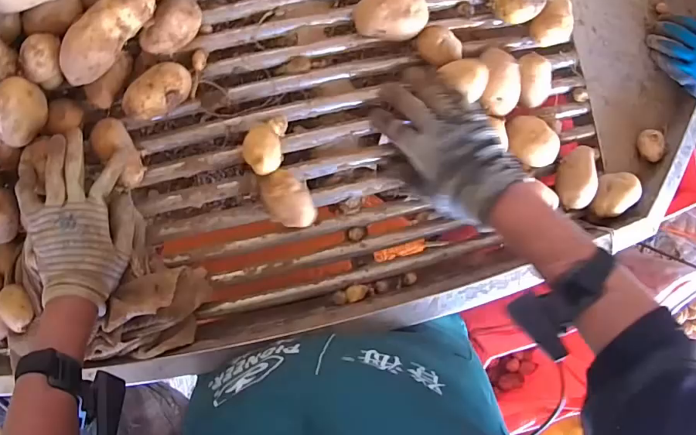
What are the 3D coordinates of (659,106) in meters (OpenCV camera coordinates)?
(0.421, -0.139, 0.529)

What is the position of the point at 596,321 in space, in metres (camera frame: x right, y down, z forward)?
(0.201, 0.091, 0.347)

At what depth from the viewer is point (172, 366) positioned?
0.43 m

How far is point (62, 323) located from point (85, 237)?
0.08 m

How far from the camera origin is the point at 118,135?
428 mm

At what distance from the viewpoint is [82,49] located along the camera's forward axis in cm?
35.1

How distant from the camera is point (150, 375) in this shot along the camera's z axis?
0.43m

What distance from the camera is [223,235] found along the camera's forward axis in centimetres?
48.1

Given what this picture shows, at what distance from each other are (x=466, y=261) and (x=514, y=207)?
4.54 inches

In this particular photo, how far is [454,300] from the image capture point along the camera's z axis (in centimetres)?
46.4

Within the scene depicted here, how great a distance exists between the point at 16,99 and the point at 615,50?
2.261 ft

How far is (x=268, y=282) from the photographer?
492mm

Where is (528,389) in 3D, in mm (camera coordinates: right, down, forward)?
(376, 380, 919)

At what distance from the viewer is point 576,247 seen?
0.38m

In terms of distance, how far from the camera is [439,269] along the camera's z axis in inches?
20.09
